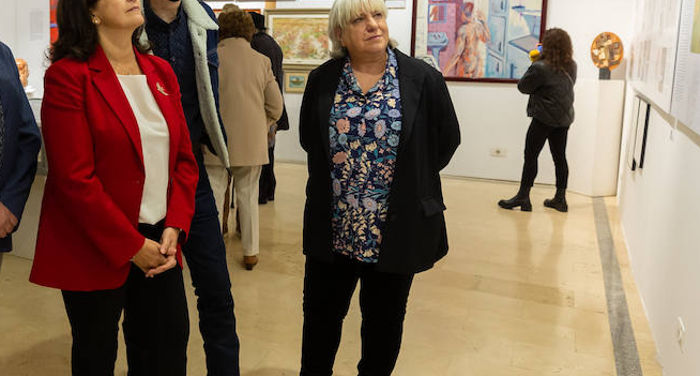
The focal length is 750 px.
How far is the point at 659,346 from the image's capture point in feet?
13.4

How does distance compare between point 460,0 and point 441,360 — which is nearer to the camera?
point 441,360

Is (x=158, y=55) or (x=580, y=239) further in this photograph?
(x=580, y=239)

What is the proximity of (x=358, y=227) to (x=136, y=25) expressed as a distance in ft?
3.51

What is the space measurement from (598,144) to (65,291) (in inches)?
274

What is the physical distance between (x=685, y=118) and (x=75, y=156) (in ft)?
9.34

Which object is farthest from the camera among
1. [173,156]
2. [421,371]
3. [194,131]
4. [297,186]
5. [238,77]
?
[297,186]

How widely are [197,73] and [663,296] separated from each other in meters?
2.66

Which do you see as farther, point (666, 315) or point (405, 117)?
point (666, 315)

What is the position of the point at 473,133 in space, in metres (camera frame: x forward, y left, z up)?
(9.13, -1.37, 0.63)

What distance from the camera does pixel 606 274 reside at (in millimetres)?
5589

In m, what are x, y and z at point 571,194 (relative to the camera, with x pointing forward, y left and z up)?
(8.61, -2.28, -0.07)

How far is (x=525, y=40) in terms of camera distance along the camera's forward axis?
29.1ft

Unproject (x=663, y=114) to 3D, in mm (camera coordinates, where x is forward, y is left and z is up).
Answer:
(4920, -1810, 437)

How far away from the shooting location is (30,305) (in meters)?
4.23

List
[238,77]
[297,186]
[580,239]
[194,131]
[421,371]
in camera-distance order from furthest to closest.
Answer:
1. [297,186]
2. [580,239]
3. [238,77]
4. [421,371]
5. [194,131]

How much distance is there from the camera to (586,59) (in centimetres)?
877

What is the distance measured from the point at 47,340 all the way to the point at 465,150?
6267 mm

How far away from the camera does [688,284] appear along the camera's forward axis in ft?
11.3

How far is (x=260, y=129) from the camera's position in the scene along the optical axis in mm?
5031

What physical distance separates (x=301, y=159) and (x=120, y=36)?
766 centimetres

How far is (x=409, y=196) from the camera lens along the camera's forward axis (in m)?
2.70

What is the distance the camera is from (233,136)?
16.2ft
